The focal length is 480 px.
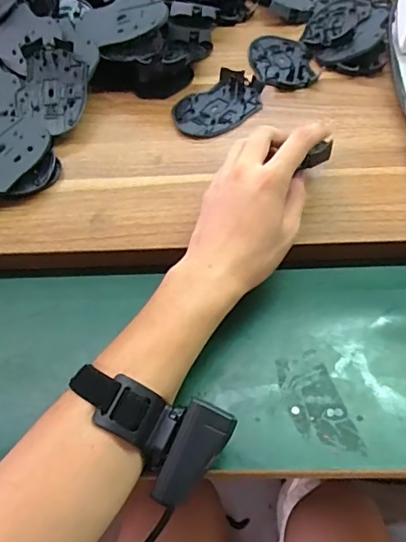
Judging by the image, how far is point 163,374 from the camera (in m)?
0.33

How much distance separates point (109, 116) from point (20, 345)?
0.944 ft

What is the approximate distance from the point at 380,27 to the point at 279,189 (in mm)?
356

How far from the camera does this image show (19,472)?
0.28 m

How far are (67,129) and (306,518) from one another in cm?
46.7

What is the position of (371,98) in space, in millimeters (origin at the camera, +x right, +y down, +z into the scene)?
(187, -193, 558)

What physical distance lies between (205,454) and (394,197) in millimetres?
298

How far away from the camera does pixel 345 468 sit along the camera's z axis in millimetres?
345

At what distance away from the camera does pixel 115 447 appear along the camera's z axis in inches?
11.81

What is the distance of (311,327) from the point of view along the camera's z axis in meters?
0.42

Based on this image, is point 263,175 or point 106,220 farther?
point 106,220

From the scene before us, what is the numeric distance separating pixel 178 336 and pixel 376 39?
0.46m

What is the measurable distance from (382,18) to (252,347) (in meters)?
0.45

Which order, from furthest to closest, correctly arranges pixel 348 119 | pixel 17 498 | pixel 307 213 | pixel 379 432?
1. pixel 348 119
2. pixel 307 213
3. pixel 379 432
4. pixel 17 498

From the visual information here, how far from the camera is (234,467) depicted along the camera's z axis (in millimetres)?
340

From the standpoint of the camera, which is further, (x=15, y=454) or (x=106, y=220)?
(x=106, y=220)

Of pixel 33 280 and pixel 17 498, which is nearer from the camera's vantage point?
pixel 17 498

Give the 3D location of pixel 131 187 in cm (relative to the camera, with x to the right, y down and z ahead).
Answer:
(-7.1, -8.2, 47.3)

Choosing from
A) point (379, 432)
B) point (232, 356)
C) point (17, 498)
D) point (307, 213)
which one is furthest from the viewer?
point (307, 213)

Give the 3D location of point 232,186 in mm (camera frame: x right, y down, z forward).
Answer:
(22, -65, 373)

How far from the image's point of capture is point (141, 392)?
1.019 ft

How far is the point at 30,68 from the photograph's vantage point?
0.53 meters

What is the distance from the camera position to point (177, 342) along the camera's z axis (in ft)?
1.10
